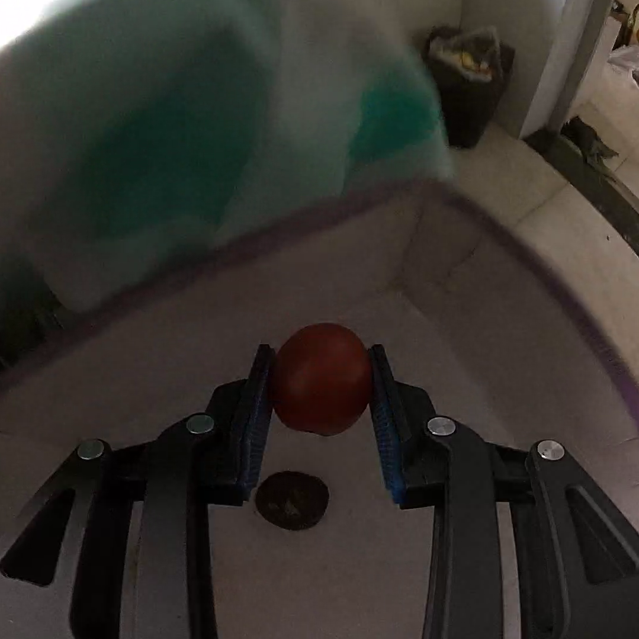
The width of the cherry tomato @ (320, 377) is 3 cm.
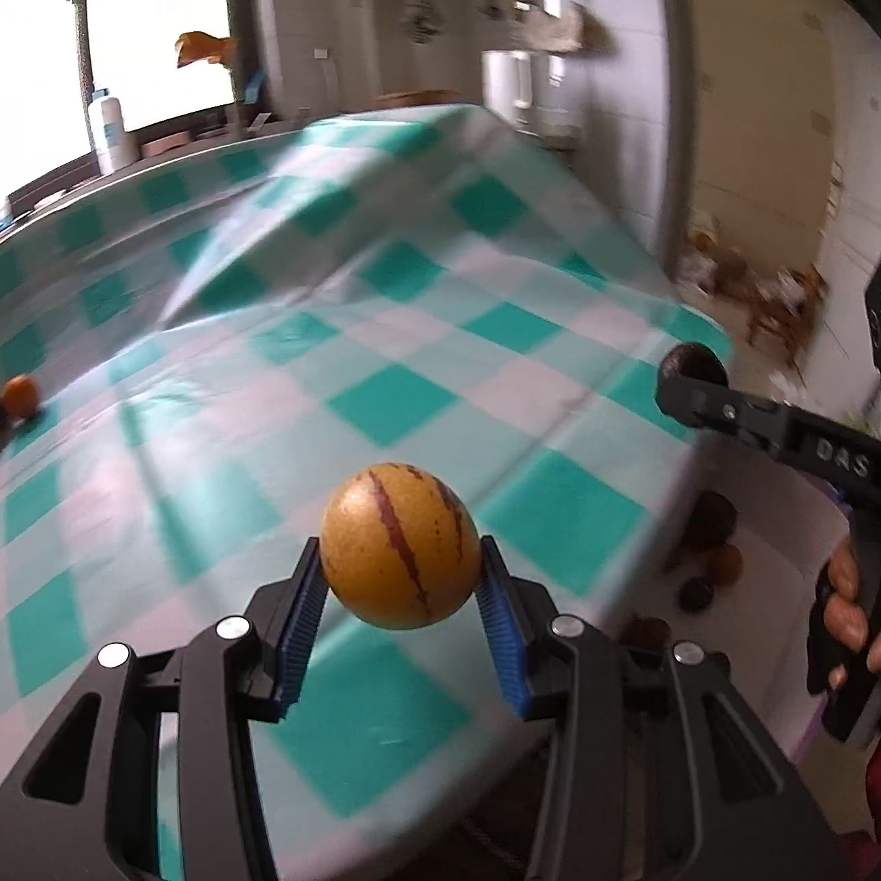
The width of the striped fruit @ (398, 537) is 4 cm.
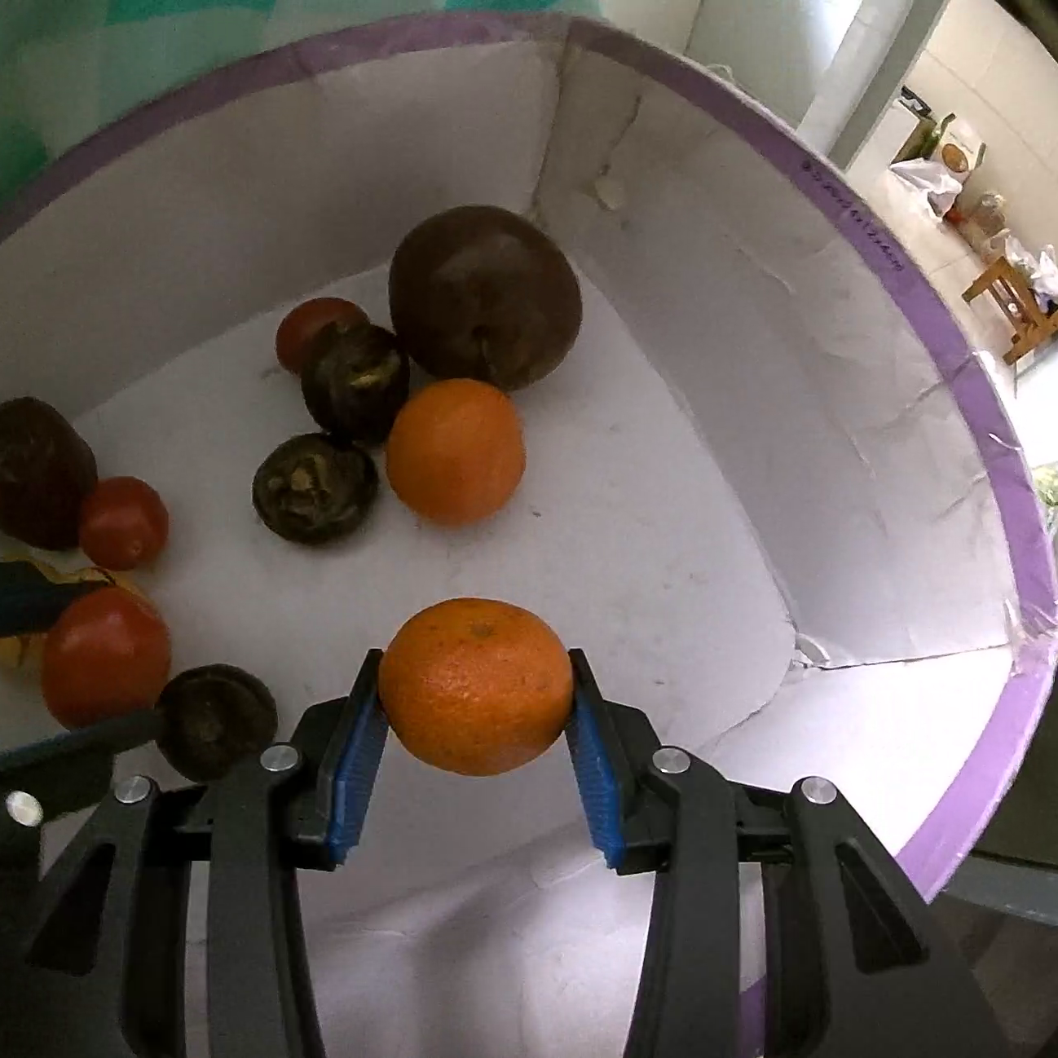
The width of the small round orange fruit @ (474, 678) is 4 cm.
